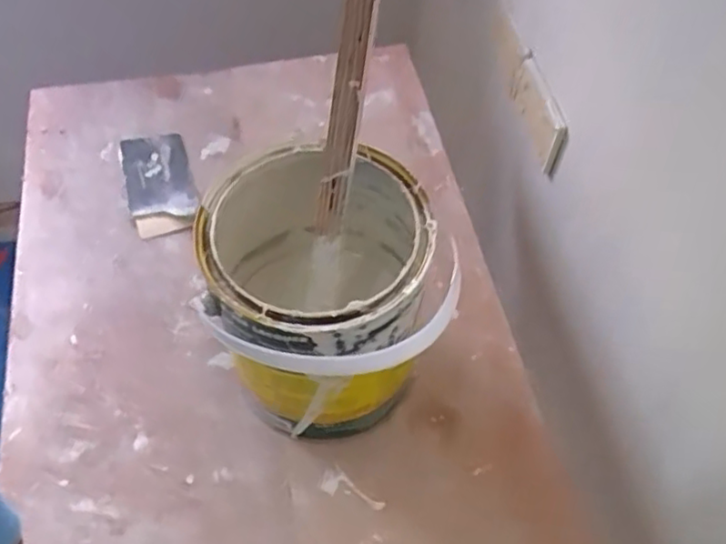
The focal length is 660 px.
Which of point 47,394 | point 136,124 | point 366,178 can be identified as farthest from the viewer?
point 136,124

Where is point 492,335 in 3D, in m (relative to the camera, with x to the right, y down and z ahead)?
(0.126, 0.061, 0.644)

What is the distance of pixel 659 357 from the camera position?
95.7cm

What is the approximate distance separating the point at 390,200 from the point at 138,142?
38.6cm

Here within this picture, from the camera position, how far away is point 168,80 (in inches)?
32.90

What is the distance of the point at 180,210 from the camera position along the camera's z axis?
71.1 centimetres

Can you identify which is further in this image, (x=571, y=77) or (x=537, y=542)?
(x=571, y=77)

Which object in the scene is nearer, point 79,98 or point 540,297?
point 79,98

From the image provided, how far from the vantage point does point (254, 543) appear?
0.54 m

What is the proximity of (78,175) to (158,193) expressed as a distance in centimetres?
9.6

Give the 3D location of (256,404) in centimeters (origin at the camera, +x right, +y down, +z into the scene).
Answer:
(-9.5, 11.8, 59.0)

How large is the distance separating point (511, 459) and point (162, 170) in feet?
1.58

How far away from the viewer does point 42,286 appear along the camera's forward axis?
664mm

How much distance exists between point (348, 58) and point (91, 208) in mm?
386

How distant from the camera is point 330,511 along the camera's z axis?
0.55m

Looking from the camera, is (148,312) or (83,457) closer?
(83,457)

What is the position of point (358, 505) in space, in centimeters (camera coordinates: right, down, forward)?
(-0.3, 19.6, 55.6)

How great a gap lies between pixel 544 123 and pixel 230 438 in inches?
20.14

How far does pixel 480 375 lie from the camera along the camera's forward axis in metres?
0.62

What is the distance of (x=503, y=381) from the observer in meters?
0.61

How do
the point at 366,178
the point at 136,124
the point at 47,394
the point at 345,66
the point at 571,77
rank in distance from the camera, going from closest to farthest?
the point at 345,66 → the point at 366,178 → the point at 47,394 → the point at 136,124 → the point at 571,77

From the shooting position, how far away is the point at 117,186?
729 mm

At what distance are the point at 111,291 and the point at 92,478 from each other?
187 millimetres
